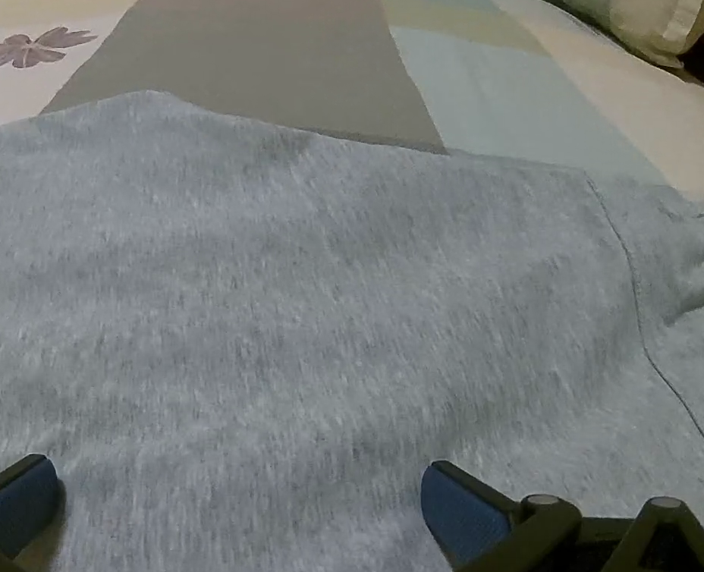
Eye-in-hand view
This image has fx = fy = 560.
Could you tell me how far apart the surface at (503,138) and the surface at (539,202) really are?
9.9cm
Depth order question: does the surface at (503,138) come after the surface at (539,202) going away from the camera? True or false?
True
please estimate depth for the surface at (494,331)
19.7cm
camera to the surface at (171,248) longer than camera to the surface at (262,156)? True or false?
False
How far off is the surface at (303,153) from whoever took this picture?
26.0cm
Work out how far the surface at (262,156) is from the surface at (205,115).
4.1cm
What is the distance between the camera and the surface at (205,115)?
26.5cm
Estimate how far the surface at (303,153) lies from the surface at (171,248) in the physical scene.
8.5cm
